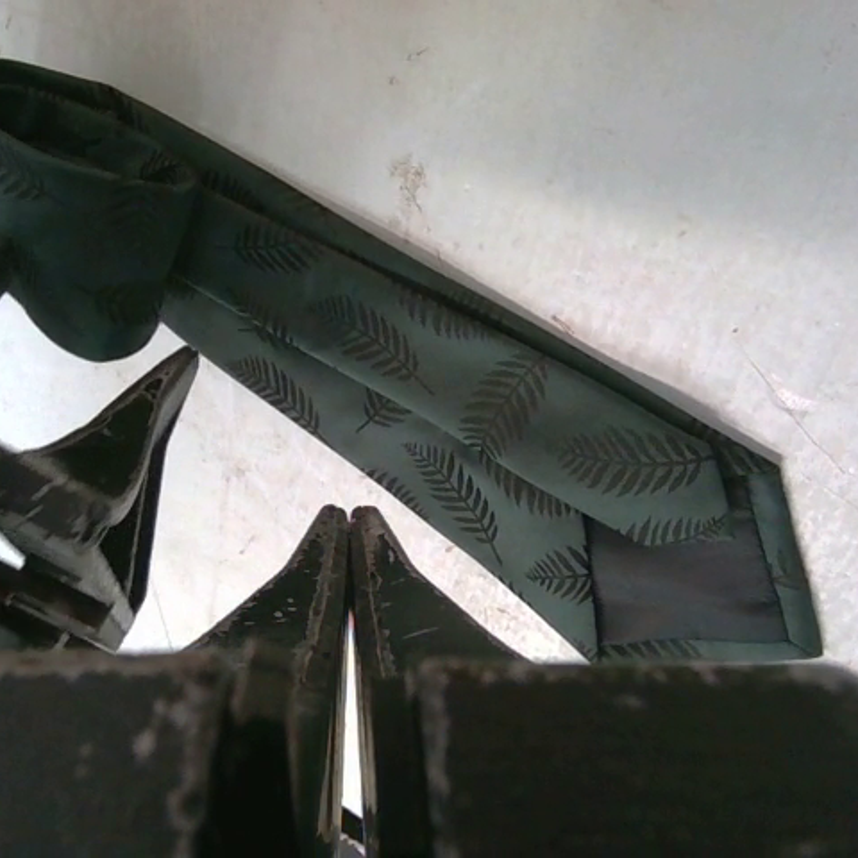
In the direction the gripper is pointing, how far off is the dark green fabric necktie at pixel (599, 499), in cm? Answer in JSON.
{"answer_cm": 3.2}
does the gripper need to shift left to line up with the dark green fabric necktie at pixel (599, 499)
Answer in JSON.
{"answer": false}
